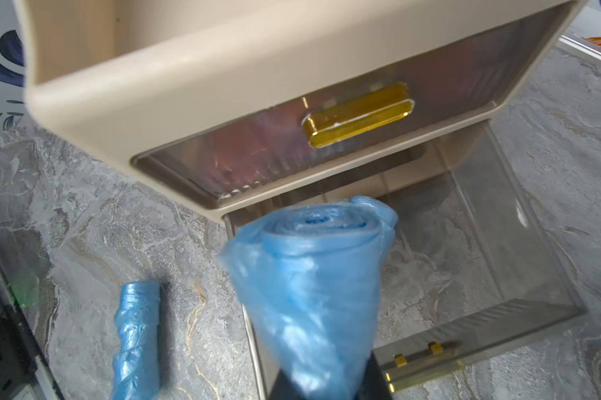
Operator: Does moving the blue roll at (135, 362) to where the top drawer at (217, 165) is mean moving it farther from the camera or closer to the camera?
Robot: Closer
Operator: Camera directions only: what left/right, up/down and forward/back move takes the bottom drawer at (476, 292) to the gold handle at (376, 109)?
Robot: Left 13.2 centimeters, then up 13.2 centimeters, then back 16.0 centimeters
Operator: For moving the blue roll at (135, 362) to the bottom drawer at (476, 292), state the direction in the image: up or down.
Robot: Up
